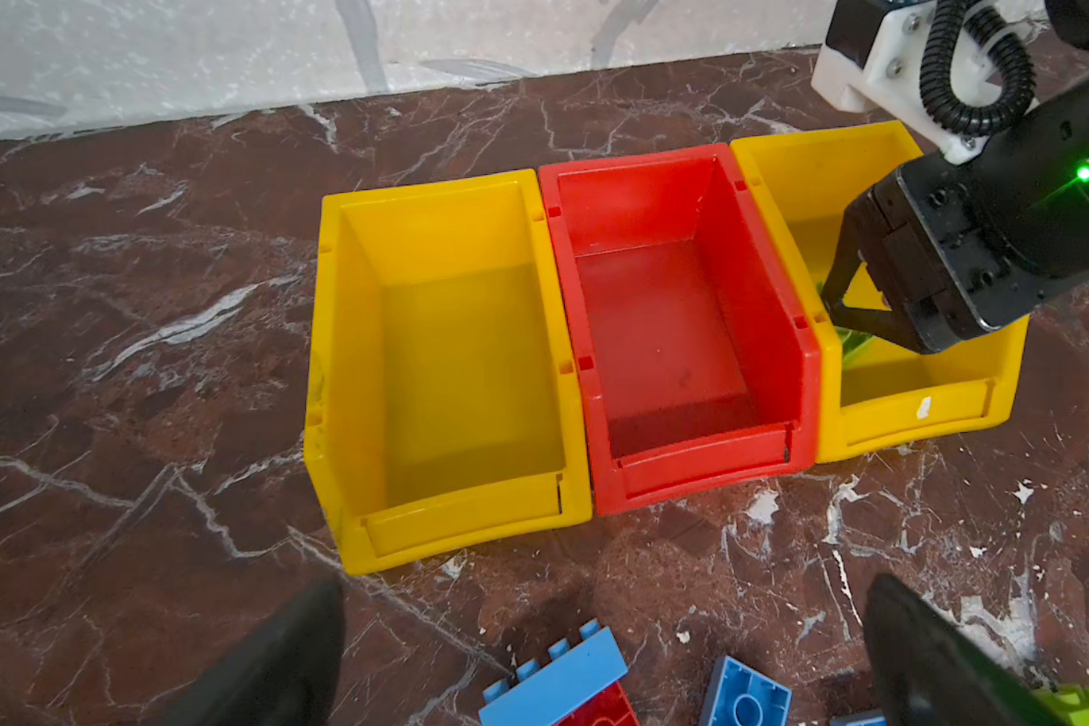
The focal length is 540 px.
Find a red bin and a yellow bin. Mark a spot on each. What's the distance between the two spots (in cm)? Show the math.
Red bin: at (693, 341), depth ≈ 35.0 cm
Yellow bin: at (444, 420), depth ≈ 31.8 cm
Difference across the image ≈ 15.9 cm
Depth difference = 35.0 - 31.8 = 3.2 cm
Straight-line distance = √(difference across the image² + depth difference²) = √(15.9² + 3.2²) = 16.2 cm
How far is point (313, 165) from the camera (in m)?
0.413
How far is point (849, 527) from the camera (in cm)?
30.1
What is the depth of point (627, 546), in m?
0.291
